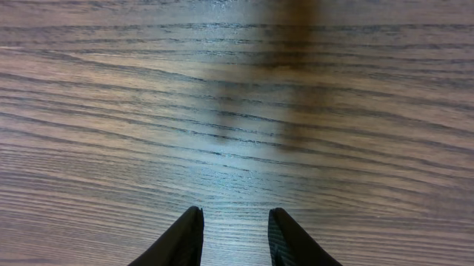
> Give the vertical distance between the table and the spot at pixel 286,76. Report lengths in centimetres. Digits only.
0.0
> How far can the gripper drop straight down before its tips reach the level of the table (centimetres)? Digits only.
3.0
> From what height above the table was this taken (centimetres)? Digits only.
9.3
